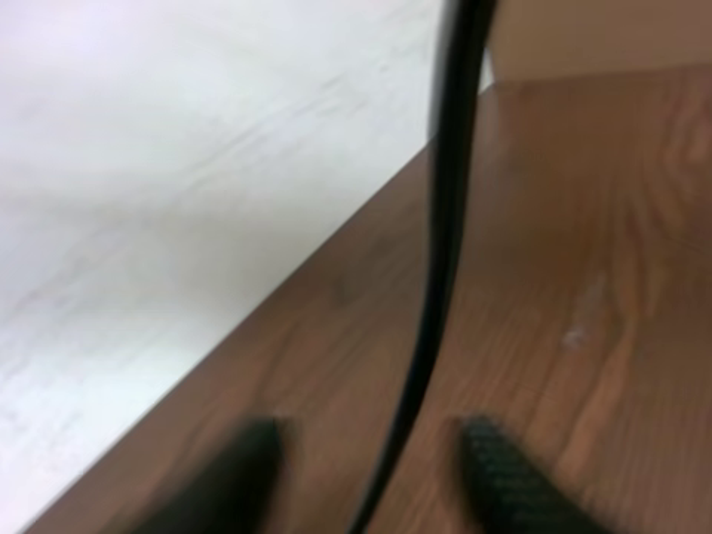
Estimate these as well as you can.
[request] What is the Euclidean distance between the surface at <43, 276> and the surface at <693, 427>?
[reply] 44.7 cm
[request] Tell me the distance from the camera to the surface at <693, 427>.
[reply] 27.3 cm
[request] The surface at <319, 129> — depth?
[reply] 54.7 cm
